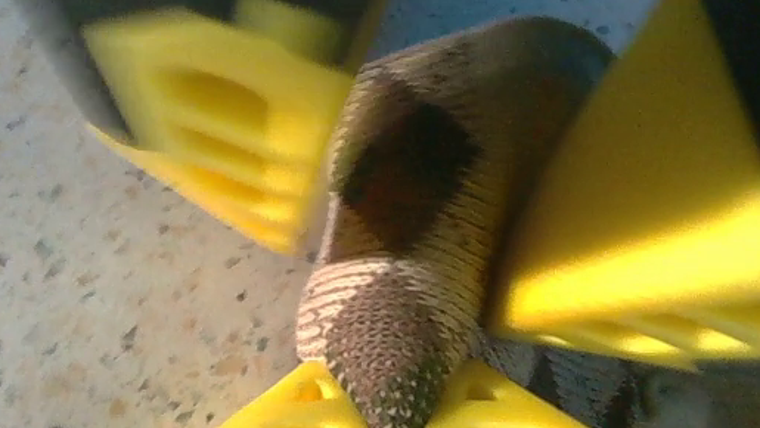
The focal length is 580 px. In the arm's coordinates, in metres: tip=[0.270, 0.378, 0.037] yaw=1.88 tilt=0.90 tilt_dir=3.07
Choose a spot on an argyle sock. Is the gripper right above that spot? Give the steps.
Argyle sock: pixel (413, 269)
Going straight down, the gripper lands at: (346, 401)
Gap right in the picture ≈ -0.004 m
Gap up in the picture ≈ 0.019 m
Picture right, in the arm's axes = (cos(yaw), sin(yaw)) = (cos(1.88), sin(1.88)) = (-0.304, 0.953)
Picture up, in the arm's axes = (-sin(yaw), cos(yaw)) = (-0.953, -0.304)
Move = gap right · picture right + gap up · picture up = -0.004 · (-0.304, 0.953) + 0.019 · (-0.953, -0.304) = (-0.017, -0.010) m
New position = tip + move = (0.270, 0.378) + (-0.017, -0.010) = (0.253, 0.368) m
Distance to move = √((-0.017)² + (-0.010)²) = 0.01972 m
Lined up (within 0.02 m)? 0.01972 < 0.02, so yes
